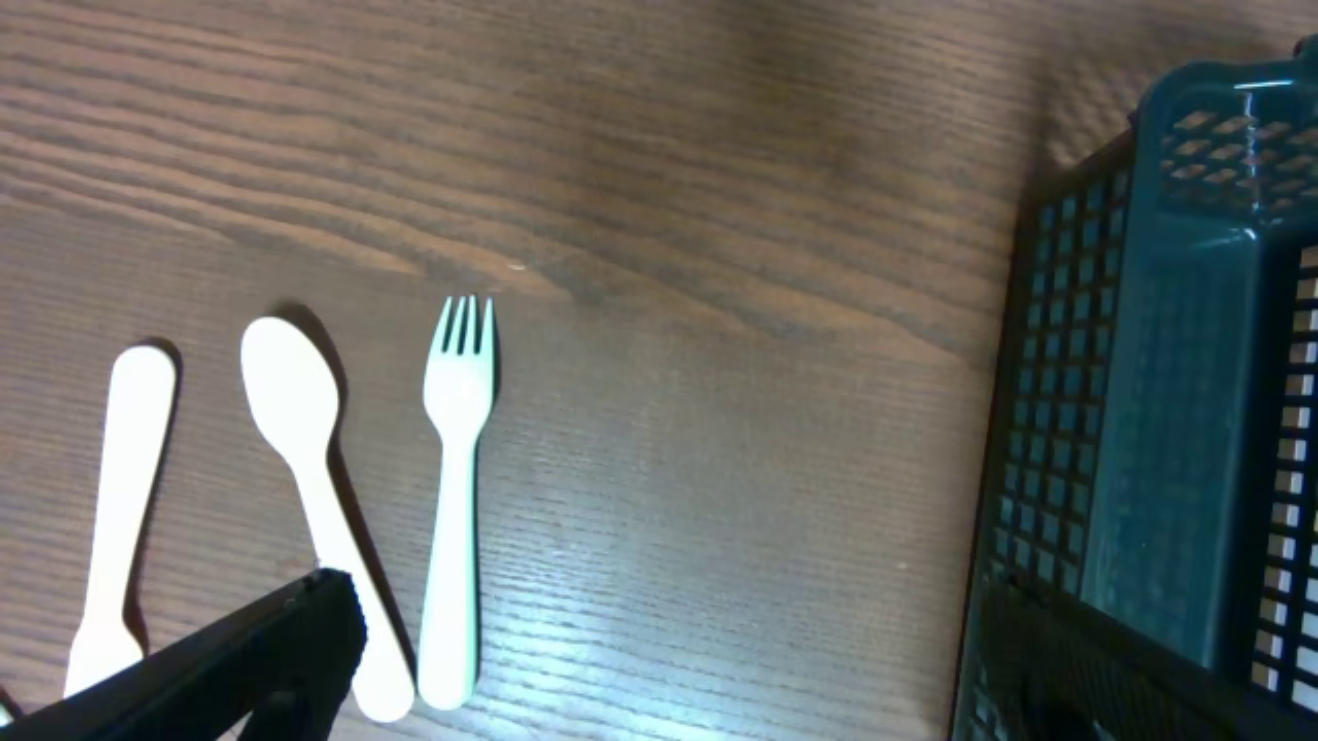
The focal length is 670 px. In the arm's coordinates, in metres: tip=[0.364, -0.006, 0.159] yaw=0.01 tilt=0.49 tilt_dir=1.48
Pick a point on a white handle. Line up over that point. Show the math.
White handle: pixel (445, 680)
Where the gripper would land: (639, 470)
Error right in the image ≈ -0.075 m
Error up in the image ≈ -0.081 m
Image right, in the arm's axes = (cos(yaw), sin(yaw)) = (cos(0.01), sin(0.01)) = (1.000, 0.010)
Image up, in the arm's axes = (-sin(yaw), cos(yaw)) = (-0.010, 1.000)
Move = error right × image right + error up × image up = -0.075 × (1.000, 0.010) + (-0.081) × (-0.010, 1.000) = (-0.074, -0.082) m
Target = tip + move = (0.364, -0.006) + (-0.074, -0.082) = (0.290, -0.088) m
Distance to move = √((-0.074)² + (-0.082)²) = 0.110 m
Already lined up (within 0.02 m)? 0.110 ≥ 0.02, so no
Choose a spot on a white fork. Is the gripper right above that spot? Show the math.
White fork: pixel (460, 369)
Where the gripper would land: (639, 470)
Error right in the image ≈ -0.069 m
Error up in the image ≈ 0.039 m
Image right, in the arm's axes = (cos(yaw), sin(yaw)) = (cos(0.01), sin(0.01)) = (1.000, 0.010)
Image up, in the arm's axes = (-sin(yaw), cos(yaw)) = (-0.010, 1.000)
Move = error right × image right + error up × image up = -0.069 × (1.000, 0.010) + 0.039 × (-0.010, 1.000) = (-0.069, 0.038) m
Target = tip + move = (0.364, -0.006) + (-0.069, 0.038) = (0.295, 0.032) m
Distance to move = √((-0.069)² + 0.038²) = 0.079 m
Lined up (within 0.02 m)? 0.079 ≥ 0.02, so no
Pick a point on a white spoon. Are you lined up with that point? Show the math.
White spoon: pixel (291, 383)
Where the gripper would land: (639, 470)
Error right in the image ≈ -0.133 m
Error up in the image ≈ 0.032 m
Image right, in the arm's axes = (cos(yaw), sin(yaw)) = (cos(0.01), sin(0.01)) = (1.000, 0.010)
Image up, in the arm's axes = (-sin(yaw), cos(yaw)) = (-0.010, 1.000)
Move = error right × image right + error up × image up = -0.133 × (1.000, 0.010) + 0.032 × (-0.010, 1.000) = (-0.133, 0.031) m
Target = tip + move = (0.364, -0.006) + (-0.133, 0.031) = (0.231, 0.025) m
Distance to move = √((-0.133)² + 0.031²) = 0.137 m
Lined up (within 0.02 m)? 0.137 ≥ 0.02, so no
